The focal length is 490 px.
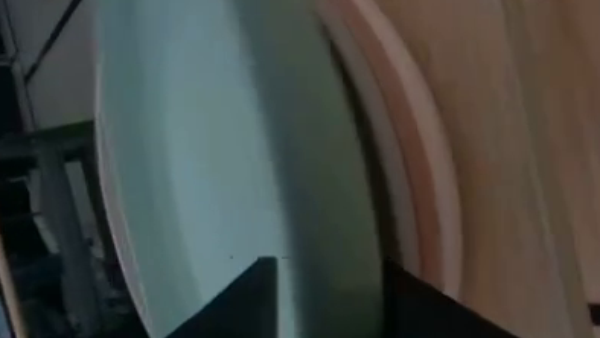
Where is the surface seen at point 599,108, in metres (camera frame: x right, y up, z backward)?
(0.131, 0.026, -0.221)

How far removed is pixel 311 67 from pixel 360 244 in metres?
0.03

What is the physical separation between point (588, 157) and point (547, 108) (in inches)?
1.14

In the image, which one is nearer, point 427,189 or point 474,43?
point 427,189

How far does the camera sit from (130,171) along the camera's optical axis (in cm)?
19.2

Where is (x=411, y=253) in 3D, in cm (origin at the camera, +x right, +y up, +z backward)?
(2.5, -1.9, -11.0)

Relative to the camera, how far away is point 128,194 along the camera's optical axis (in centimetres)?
19.1

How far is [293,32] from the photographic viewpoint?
0.09m

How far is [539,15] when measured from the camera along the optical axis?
0.23m

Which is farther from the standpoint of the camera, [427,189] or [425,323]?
[427,189]

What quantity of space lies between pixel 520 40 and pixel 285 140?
0.20m

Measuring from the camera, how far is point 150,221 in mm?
192

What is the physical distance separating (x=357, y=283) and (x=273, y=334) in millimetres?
18

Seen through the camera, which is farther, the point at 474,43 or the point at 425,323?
the point at 474,43

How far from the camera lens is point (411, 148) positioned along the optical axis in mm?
109

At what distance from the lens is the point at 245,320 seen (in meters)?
0.07

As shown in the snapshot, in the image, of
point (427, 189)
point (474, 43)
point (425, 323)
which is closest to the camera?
point (425, 323)

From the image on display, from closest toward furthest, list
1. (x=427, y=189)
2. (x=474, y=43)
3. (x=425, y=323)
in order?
1. (x=425, y=323)
2. (x=427, y=189)
3. (x=474, y=43)

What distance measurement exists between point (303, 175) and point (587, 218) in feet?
0.67

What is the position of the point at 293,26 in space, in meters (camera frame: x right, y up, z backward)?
(-0.001, 0.025, -0.087)

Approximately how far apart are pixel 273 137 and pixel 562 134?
201 mm

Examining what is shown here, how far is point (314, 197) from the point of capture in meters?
0.08

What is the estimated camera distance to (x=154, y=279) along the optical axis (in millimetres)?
190
